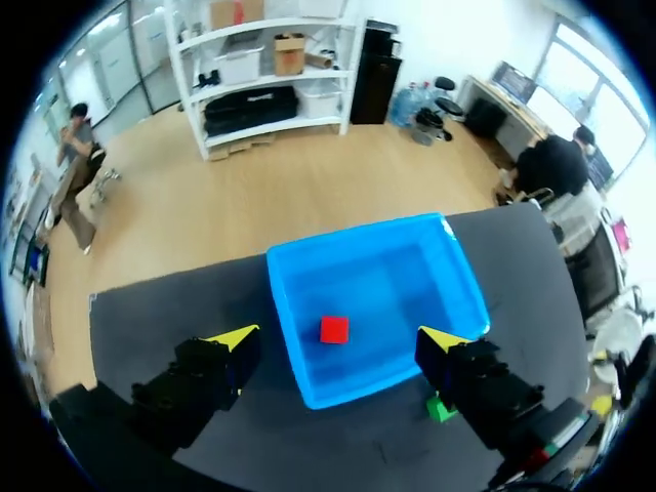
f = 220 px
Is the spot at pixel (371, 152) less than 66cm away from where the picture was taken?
nope

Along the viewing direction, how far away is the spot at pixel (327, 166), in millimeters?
About 1356mm from the camera.

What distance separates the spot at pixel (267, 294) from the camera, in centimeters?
Its depth is about 26.8cm.

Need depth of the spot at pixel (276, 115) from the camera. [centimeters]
I'd say 126.1cm.

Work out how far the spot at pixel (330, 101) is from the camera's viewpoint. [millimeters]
It's roughly 1281mm from the lens.

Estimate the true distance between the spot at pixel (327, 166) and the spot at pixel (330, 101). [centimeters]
approx 51.3cm

